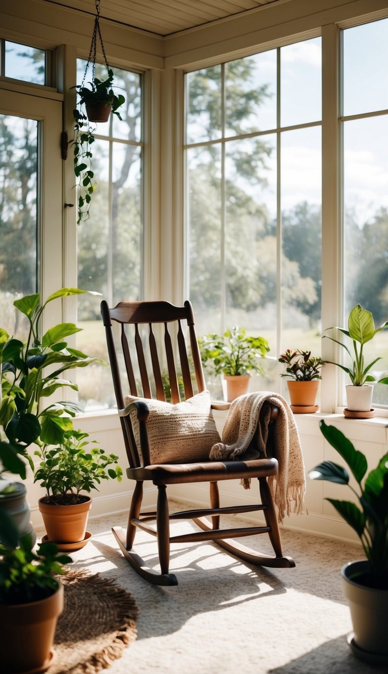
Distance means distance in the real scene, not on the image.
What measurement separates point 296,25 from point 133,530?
2.68 meters

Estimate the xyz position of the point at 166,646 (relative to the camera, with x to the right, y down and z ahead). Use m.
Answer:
(-0.09, 1.03, 2.20)

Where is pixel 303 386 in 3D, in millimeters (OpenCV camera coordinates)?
(559, 253, 3359)

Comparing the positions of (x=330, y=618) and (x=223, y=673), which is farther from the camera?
(x=330, y=618)

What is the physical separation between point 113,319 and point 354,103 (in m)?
1.62

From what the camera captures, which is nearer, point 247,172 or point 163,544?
point 163,544

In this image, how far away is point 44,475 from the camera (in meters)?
3.09

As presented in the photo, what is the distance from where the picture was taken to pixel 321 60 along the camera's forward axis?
342 cm

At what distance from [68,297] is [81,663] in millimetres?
1966

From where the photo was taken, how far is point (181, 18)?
372 centimetres

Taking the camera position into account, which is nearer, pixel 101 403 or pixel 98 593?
pixel 98 593

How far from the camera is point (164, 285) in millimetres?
4055

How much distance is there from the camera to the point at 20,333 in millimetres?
3361

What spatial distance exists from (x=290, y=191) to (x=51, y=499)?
6.65 feet

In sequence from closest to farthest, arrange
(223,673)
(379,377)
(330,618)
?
1. (223,673)
2. (330,618)
3. (379,377)

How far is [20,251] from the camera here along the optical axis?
3.39m

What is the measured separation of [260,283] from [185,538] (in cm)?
158

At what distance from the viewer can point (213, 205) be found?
155 inches

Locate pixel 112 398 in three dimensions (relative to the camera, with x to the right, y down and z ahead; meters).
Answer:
(-0.47, 0.35, 3.81)

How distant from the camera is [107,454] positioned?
372 centimetres

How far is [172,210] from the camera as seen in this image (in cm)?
406

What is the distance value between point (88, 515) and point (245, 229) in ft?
5.97

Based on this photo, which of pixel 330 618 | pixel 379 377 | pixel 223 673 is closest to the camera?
pixel 223 673
